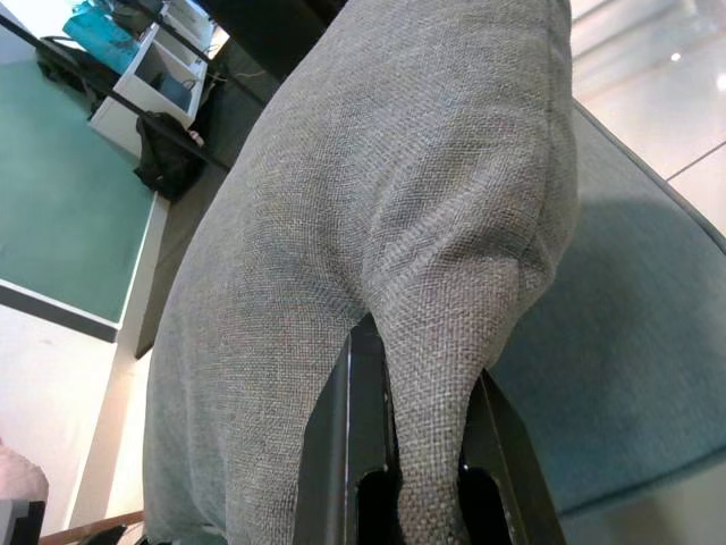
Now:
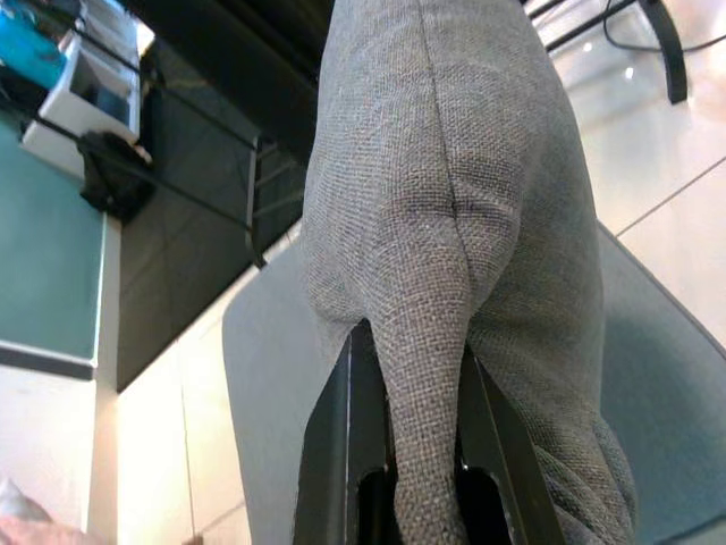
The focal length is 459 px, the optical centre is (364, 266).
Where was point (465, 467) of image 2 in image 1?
on the gripper
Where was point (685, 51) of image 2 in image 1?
out of view
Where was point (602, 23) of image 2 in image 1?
out of view
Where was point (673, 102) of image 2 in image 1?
out of view
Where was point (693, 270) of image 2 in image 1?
out of view
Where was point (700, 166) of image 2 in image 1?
out of view
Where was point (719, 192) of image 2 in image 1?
out of view
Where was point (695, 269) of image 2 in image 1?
out of view
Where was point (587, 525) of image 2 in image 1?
on the gripper
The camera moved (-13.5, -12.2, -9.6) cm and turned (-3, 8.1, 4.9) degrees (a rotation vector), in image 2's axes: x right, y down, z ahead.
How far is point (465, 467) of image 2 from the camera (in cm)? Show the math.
Match in image 1: it moves with the camera, so can't triangulate
Depth ≈ 6.2 cm
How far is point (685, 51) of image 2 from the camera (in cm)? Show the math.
Match in image 1: out of view, so can't triangulate
Depth ≈ 87.0 cm
